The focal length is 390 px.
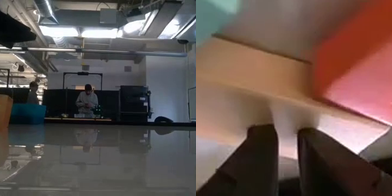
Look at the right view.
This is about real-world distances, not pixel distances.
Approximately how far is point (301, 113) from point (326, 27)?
0.023m

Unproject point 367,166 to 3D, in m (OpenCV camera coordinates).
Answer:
(0.014, 0.013, 0.077)

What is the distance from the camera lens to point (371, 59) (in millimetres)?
84

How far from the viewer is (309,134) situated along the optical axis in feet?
0.316

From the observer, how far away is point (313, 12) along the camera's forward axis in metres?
0.094

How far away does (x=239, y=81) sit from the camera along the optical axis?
9.5 centimetres

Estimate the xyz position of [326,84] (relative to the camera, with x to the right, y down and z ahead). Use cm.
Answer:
(0.8, -0.3, 9.5)

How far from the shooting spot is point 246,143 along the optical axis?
0.086 metres

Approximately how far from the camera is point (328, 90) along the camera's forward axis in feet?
0.308

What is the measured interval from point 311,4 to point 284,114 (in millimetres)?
30

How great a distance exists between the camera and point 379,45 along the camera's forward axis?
0.082 metres

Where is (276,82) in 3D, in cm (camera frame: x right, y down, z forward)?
(-0.5, -0.4, 10.0)

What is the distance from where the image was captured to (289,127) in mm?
107

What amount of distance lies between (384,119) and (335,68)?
20 mm

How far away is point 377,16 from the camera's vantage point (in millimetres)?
86

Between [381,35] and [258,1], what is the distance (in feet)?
0.098
